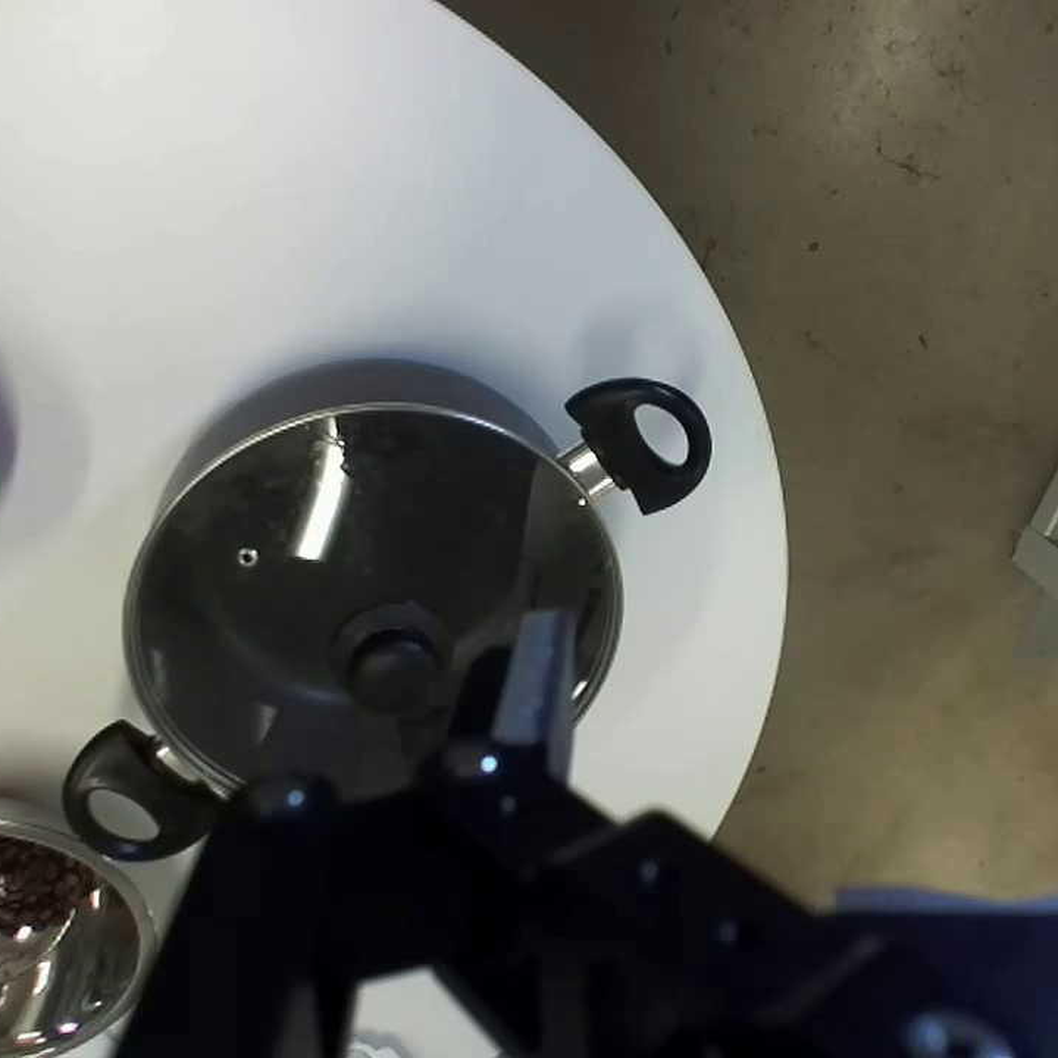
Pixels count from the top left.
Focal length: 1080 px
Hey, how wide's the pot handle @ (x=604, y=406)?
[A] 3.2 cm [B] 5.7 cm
[B] 5.7 cm
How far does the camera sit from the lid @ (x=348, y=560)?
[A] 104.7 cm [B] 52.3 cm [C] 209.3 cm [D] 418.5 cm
[B] 52.3 cm
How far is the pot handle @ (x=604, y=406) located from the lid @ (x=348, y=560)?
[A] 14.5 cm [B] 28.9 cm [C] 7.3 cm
[A] 14.5 cm
